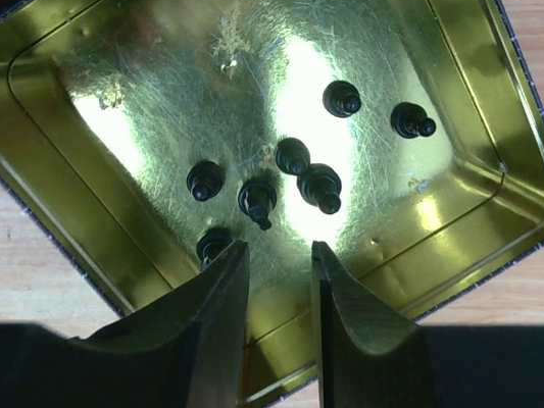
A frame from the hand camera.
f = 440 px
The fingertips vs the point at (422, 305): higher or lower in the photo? higher
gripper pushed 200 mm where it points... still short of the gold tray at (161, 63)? no
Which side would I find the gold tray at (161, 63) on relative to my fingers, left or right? left
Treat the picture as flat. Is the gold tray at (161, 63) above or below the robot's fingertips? above
